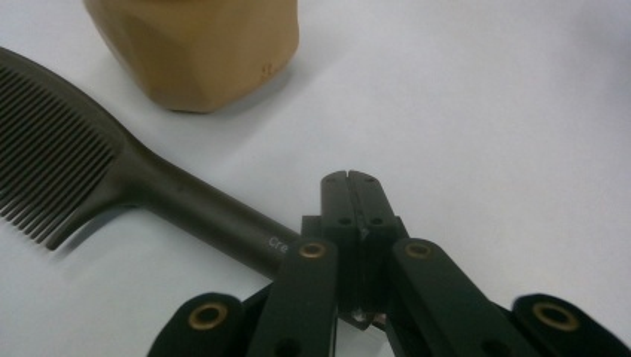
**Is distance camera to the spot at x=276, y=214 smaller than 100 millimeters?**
Nope.

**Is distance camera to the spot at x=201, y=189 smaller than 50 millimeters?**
Nope.

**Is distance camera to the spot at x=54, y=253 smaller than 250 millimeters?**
Yep.

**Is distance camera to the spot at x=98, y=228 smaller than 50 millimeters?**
Nope.

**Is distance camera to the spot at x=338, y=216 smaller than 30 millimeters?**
Nope.

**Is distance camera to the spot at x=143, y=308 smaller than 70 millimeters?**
Nope.

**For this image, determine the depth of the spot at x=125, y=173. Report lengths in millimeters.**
115

